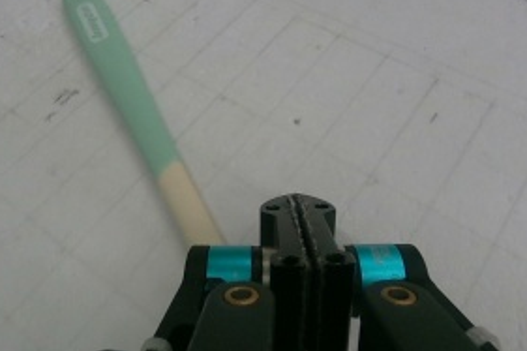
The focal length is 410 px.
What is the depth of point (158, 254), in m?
0.115
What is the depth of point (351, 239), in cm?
11.3
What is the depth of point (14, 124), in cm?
13.9
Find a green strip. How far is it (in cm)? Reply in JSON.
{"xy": [89, 14], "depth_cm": 16.3}
